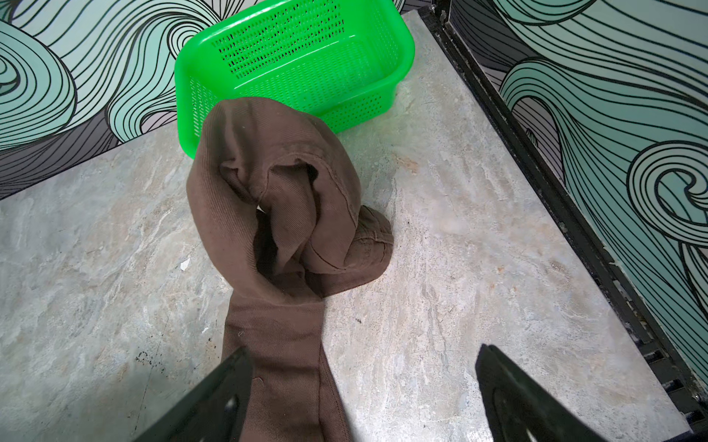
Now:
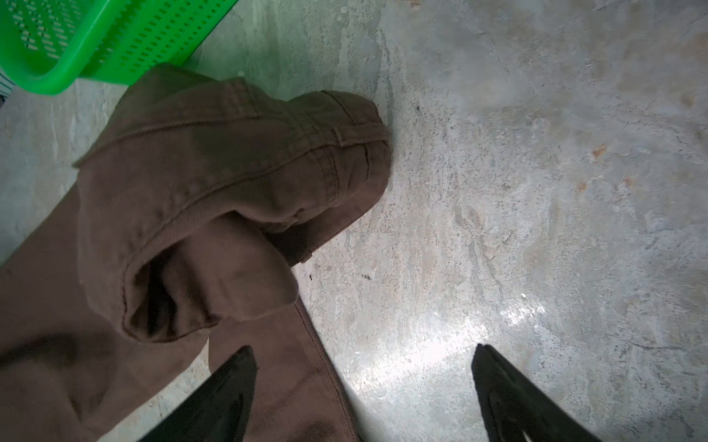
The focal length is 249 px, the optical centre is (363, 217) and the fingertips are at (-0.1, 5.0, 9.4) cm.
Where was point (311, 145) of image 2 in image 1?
[362, 236]
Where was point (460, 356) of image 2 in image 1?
[414, 391]
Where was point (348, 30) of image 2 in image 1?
[376, 173]
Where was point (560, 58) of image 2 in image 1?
[482, 217]
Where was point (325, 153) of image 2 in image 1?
[368, 241]
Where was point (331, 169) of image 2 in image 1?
[368, 250]
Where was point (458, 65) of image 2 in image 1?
[432, 206]
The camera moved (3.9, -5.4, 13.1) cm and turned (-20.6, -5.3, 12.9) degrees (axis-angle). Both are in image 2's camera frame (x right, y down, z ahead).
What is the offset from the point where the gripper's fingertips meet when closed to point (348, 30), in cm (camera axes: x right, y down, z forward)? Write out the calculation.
Same point in image 1: (376, 173)
Lens distortion: small, but non-square pixels can throw off triangulation
Depth by eye ≈ 22.7 cm
Right of the camera ≈ -1.4 cm
Down from the camera ≈ -16.1 cm
Offset = (right, down, depth) - fingertips = (-1.4, -16.1, 22.7) - (-0.1, 5.0, 9.4) = (-1.3, -21.1, 13.3) cm
Between the fingers? no
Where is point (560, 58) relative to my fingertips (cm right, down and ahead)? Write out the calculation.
Same point in image 1: (482, 217)
Lens distortion: small
With the camera's turn undone = (482, 217) rotated by (20.6, 5.3, -12.9) degrees = (510, 87)
Shift in x = 510 - 560 = -50 px
Pixels from centre = 510 - 363 = 147 px
Depth = (focal length * move right - pixels from centre * move ahead) / shift = (249 * 3.9 - 147 * 13.1) / (-50) = (971.1 - 1925.7) / (-50) = -954.6 / (-50) = 19.1 cm
Right of the camera ≈ 15.1 cm
Down from the camera ≈ -11.5 cm
Offset = (right, down, depth) - fingertips = (15.1, -11.5, 19.1) - (-0.1, 5.0, 9.4) = (15.2, -16.5, 9.7) cm
Between the fingers? no
